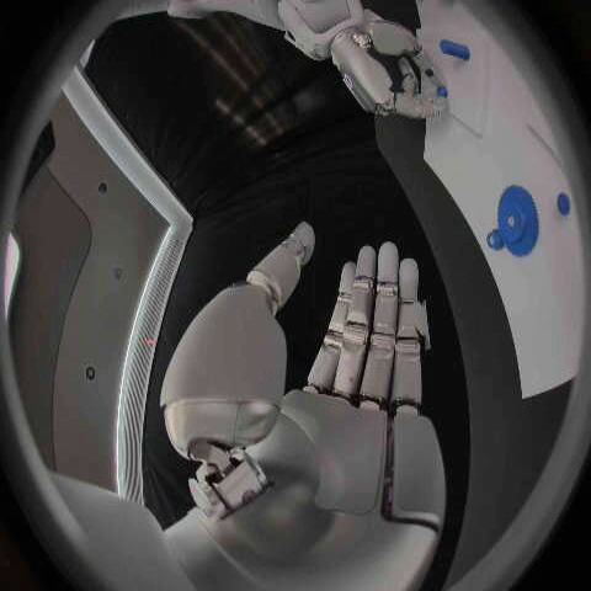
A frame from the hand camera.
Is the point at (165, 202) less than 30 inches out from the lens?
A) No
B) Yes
A
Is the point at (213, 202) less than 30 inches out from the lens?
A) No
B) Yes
A
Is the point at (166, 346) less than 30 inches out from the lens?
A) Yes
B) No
B
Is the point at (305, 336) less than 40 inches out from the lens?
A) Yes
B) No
A
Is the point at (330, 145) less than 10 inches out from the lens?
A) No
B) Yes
A
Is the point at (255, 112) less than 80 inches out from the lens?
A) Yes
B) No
A
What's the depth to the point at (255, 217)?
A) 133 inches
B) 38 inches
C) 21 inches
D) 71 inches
B
